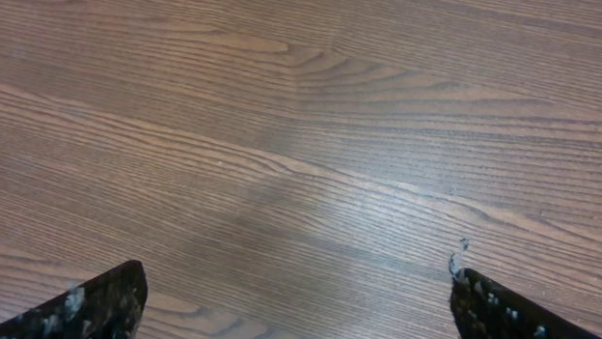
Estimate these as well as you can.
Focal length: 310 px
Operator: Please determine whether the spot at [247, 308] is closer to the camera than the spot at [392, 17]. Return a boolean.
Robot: True
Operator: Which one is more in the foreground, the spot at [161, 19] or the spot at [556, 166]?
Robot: spot at [556, 166]
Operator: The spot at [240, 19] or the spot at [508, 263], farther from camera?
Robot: spot at [240, 19]
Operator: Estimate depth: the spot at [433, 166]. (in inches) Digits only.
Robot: 12.3
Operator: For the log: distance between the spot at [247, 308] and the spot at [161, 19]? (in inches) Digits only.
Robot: 13.1
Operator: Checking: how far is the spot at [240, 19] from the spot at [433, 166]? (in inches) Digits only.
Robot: 10.5
